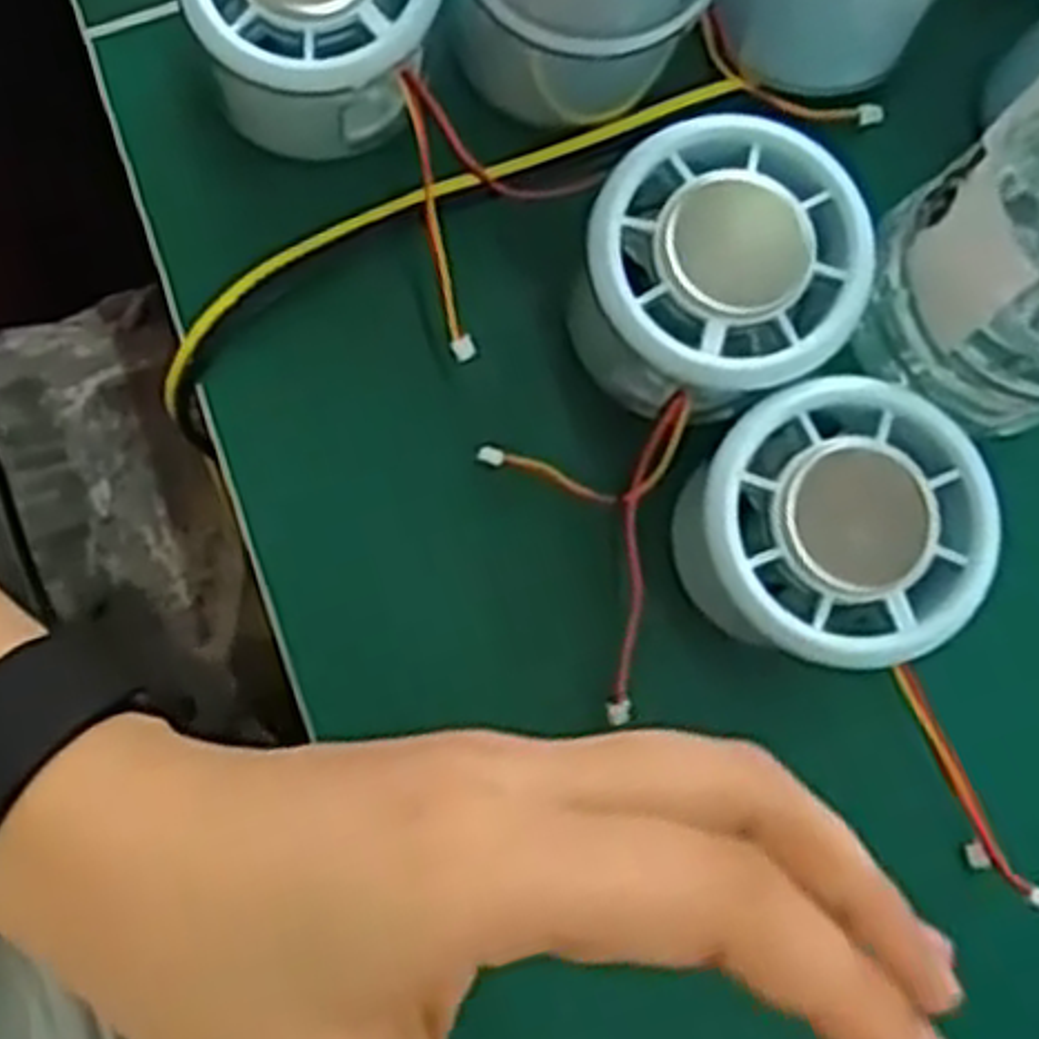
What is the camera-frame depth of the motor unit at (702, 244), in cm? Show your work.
Edge pixels: (578, 274), (875, 274)
True size across the view: about 6.5 cm
Size in the image = 875 - 578 = 297 px
Focal length: about 1470 px
Distance = focal length * true size / size in the image = 1470 * 6.5 / 297 = 32.2 cm
